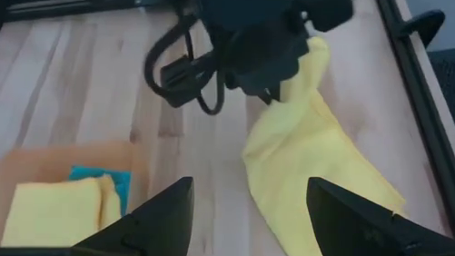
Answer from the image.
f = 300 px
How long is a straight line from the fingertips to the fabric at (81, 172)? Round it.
14 in in a straight line.
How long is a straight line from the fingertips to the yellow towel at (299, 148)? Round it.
12 in in a straight line.
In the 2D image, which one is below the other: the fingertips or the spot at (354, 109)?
The fingertips appear below the spot at (354, 109) in the 2D image.
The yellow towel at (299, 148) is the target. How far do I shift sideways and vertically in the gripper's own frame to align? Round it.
Go 4 in to the right and 4 in down.
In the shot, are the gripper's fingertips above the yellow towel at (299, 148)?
No.
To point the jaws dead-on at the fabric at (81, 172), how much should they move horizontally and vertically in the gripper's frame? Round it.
The sideways and vertical offset from the gripper's axis to the fabric at (81, 172) is 8 in to the left and 5 in down.
